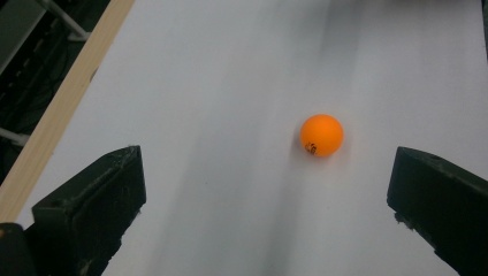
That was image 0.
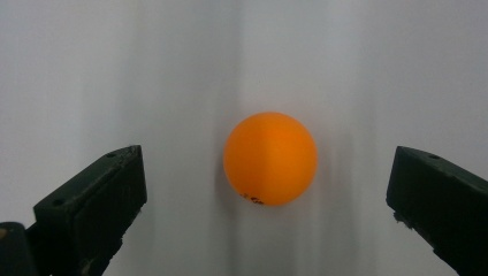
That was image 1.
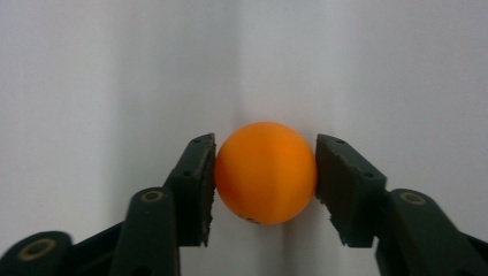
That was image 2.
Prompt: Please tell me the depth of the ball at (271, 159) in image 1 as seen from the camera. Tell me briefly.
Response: 0.094 metres from the camera.

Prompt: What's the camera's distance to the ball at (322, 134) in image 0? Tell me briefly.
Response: Its depth is about 0.224 metres.

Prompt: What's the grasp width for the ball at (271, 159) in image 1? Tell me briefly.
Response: Something like 0.038 metres.

